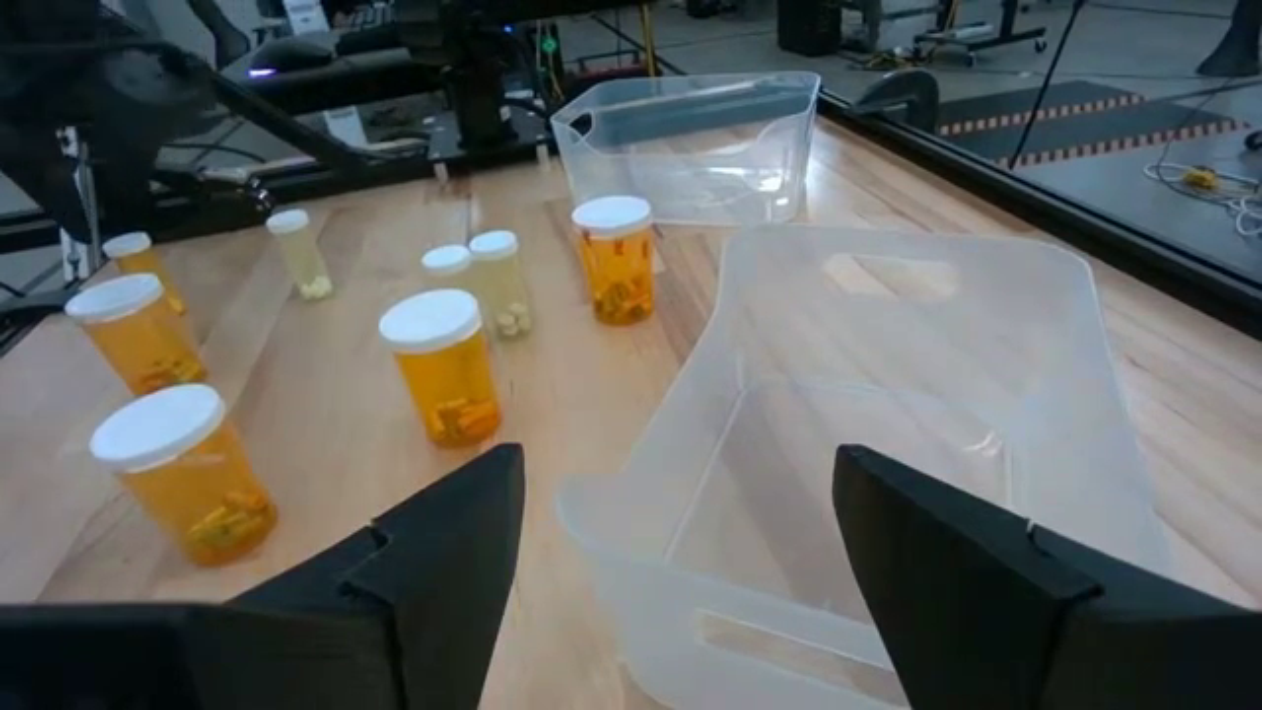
<question>Is the pill bottle located at (164, 442) nearer the camera than the cap located at (111, 298), or is it the reverse?
a) the pill bottle
b) the cap</question>
<answer>a) the pill bottle</answer>
<question>How big is the pill bottle located at (164, 442) along its longest side?
a) 0.7in
b) 1.5in
c) 2.9in</question>
<answer>c) 2.9in</answer>
